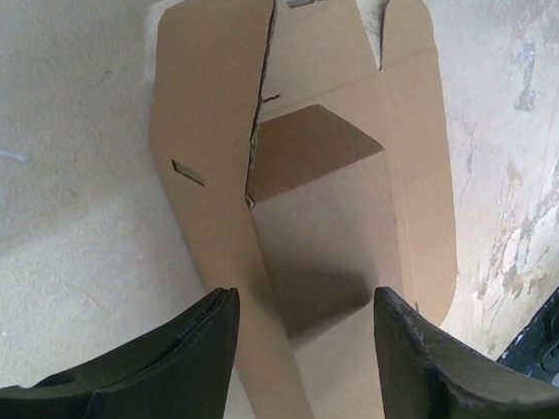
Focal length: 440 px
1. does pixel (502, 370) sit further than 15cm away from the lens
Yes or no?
No
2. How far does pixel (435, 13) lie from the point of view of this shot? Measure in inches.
10.5in, roughly.
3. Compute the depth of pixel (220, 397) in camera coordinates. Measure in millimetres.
The depth is 121mm.
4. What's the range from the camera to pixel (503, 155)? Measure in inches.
I'd estimate 13.5in.
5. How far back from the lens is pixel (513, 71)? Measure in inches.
Its depth is about 12.7in.
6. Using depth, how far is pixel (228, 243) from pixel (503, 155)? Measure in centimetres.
Somewhere around 28.4cm.
